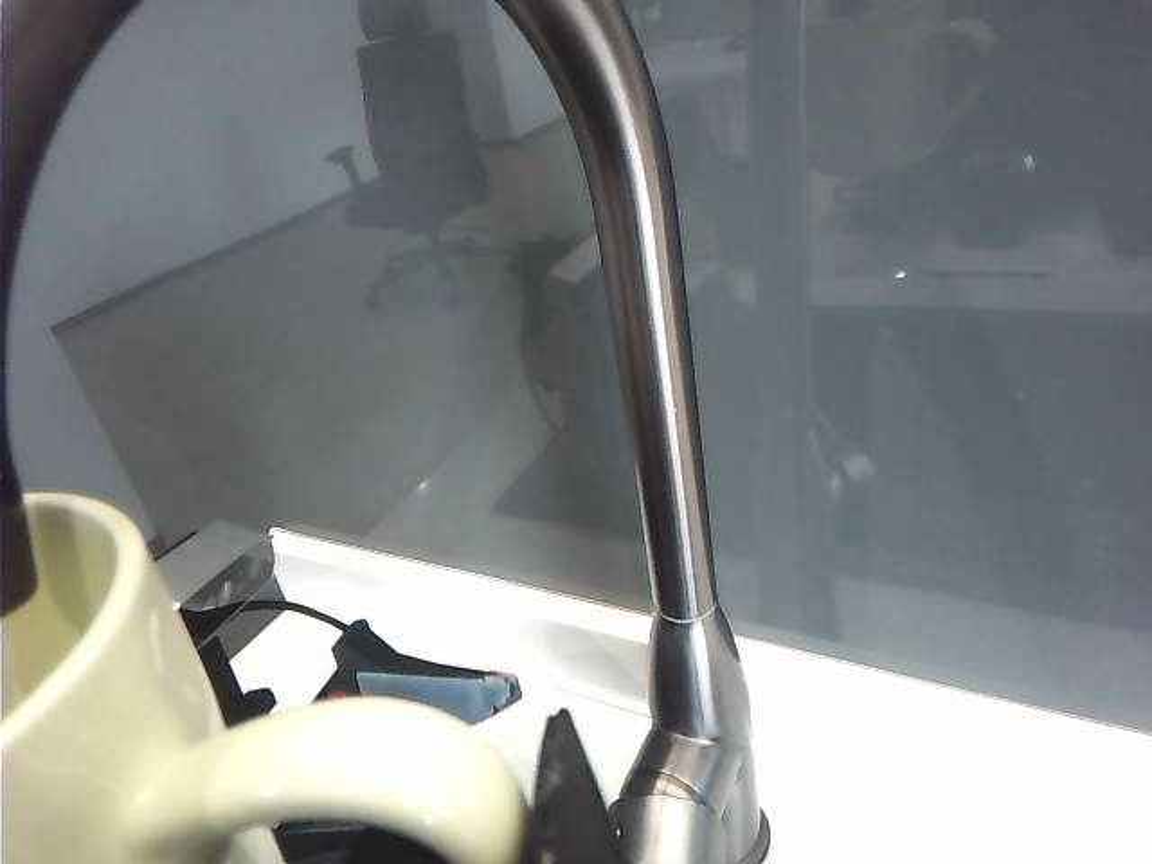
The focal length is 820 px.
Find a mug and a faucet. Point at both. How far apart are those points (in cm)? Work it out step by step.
Mug: at (882, 103), depth ≈ 26.4 cm
Faucet: at (686, 809), depth ≈ 30.2 cm
Offset across the image ≈ 25.1 cm
Depth offset = 30.2 − 26.4 = 3.8 cm
Total distance = √(offset across the image² + depth offset²) = √(25.1² + 3.8²) = 25.4 cm
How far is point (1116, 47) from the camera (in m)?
0.230
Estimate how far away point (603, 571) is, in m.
0.435
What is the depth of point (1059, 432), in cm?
29.0
